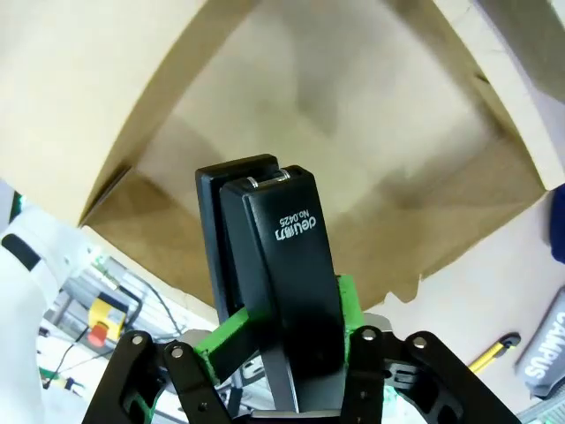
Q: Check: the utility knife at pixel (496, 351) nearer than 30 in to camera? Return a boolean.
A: true
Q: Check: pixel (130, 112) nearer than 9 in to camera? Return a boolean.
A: true
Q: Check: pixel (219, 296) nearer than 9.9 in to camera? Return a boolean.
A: true
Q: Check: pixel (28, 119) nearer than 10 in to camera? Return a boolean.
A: true
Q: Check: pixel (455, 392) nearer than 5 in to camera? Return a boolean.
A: true
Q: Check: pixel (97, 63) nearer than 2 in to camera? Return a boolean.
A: false
